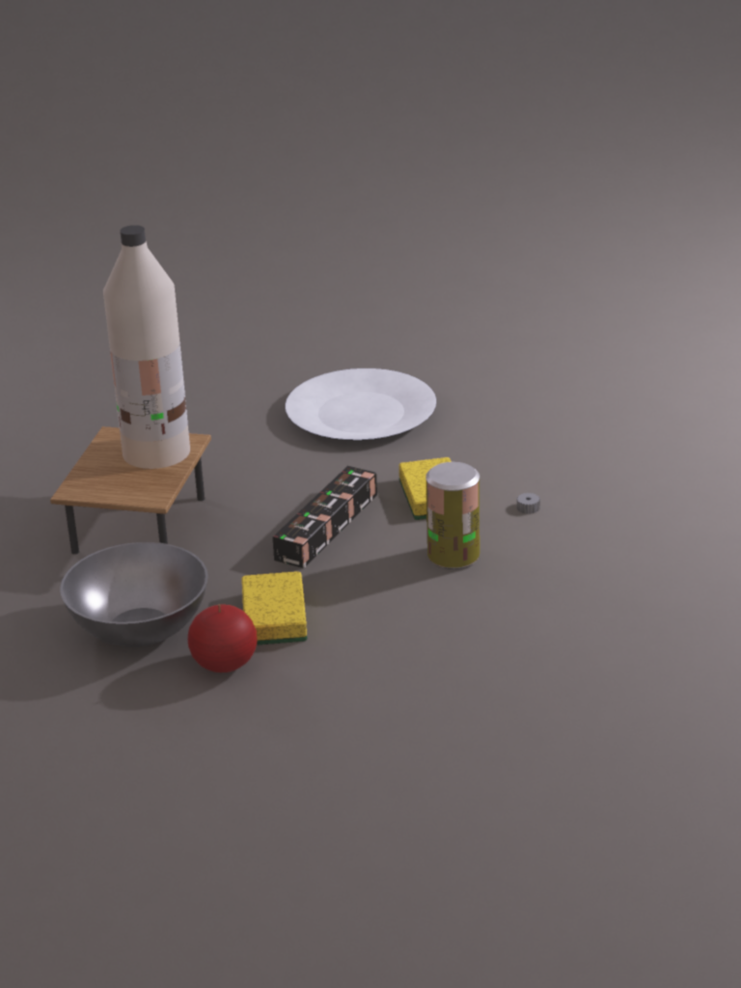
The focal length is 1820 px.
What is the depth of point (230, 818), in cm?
188.2
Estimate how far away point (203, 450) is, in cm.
238.0
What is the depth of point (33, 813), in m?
1.90
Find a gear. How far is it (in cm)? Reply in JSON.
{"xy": [528, 503], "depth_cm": 237.5}
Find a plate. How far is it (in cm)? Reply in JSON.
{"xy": [360, 403], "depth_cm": 265.2}
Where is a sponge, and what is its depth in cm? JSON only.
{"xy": [275, 607], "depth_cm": 216.4}
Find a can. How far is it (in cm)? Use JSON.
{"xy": [452, 515], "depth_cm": 222.6}
